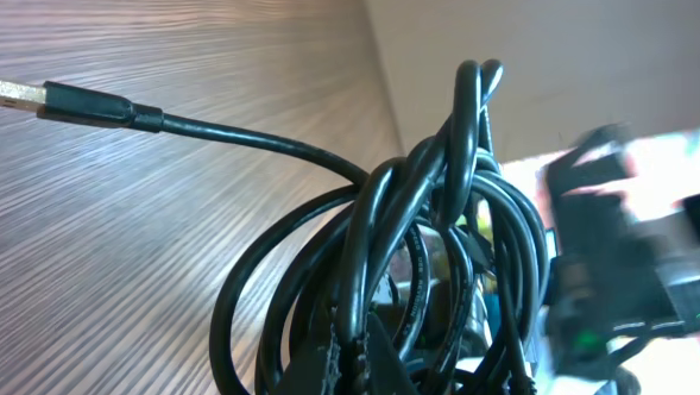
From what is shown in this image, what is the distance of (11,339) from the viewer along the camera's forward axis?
16.1 centimetres

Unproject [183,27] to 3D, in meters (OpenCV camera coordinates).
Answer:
(-0.124, -0.126, 0.284)

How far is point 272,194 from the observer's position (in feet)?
1.193

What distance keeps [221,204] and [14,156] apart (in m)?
0.137

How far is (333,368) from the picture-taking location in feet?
0.229

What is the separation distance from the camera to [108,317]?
7.88 inches

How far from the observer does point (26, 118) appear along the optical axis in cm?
17.8

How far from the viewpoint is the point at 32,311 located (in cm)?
16.9

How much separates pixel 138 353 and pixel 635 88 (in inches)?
36.34

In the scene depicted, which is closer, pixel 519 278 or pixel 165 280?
pixel 519 278

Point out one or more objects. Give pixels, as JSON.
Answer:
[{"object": "USB plug", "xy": [11, 93]}]

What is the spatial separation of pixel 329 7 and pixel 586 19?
19.74 inches

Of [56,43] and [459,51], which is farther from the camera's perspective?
[459,51]

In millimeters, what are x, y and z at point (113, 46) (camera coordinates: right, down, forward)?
(-140, -89, 226)

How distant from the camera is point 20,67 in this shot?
179 mm

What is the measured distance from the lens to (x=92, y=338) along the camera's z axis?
0.627 ft

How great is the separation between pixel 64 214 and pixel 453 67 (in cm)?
77.0

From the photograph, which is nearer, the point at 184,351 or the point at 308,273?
the point at 308,273
